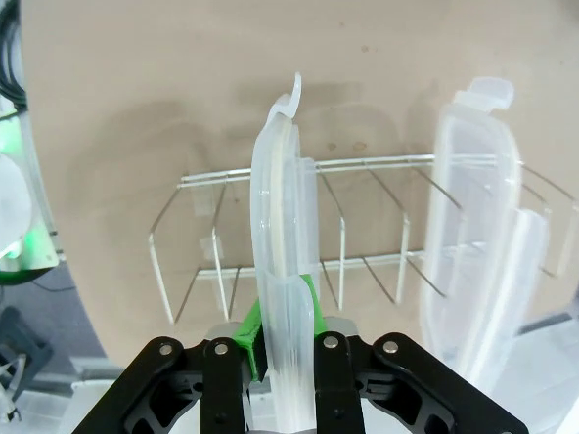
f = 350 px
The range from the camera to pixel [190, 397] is 11cm.
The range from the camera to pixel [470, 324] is 17cm.
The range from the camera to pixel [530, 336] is 149cm.
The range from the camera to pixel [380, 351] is 10cm.
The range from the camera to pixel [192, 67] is 25cm.
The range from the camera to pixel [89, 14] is 22cm.
